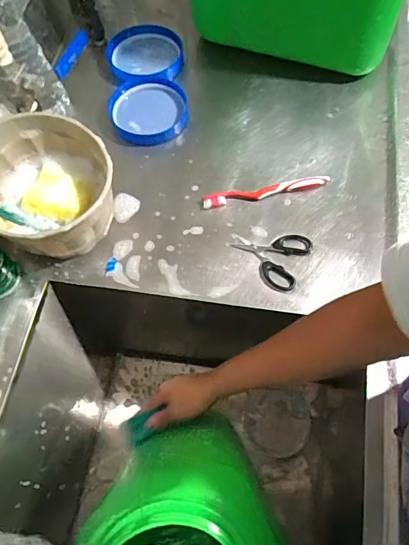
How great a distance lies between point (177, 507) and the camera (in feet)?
1.102

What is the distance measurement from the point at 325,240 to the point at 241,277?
130 millimetres

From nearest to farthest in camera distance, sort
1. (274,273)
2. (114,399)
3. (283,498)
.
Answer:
(274,273) < (283,498) < (114,399)

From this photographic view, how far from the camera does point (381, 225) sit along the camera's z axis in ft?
1.982

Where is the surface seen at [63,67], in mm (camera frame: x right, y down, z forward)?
(-176, -259, 586)

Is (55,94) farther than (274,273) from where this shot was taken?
Yes

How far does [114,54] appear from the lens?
74.1cm

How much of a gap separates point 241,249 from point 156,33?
1.361ft

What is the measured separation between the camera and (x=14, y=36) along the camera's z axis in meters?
0.609

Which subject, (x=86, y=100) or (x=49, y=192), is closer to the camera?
(x=49, y=192)

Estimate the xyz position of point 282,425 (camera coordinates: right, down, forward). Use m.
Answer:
(0.149, 0.291, 0.824)

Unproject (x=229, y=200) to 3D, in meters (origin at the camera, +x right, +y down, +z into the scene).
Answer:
(0.036, -0.102, 0.630)

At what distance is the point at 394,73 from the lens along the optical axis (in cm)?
71.8

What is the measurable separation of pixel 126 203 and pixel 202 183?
0.112m

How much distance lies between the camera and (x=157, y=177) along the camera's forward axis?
2.177 feet

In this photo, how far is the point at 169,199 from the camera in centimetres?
64.8

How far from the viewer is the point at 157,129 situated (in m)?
0.685

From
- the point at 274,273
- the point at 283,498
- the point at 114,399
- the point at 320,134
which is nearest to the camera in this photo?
the point at 274,273

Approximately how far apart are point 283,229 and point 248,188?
0.086 metres

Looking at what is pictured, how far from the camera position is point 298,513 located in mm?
775

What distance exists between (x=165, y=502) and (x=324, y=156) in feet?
1.720

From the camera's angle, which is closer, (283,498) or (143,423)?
(143,423)

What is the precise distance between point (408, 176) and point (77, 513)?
0.790m
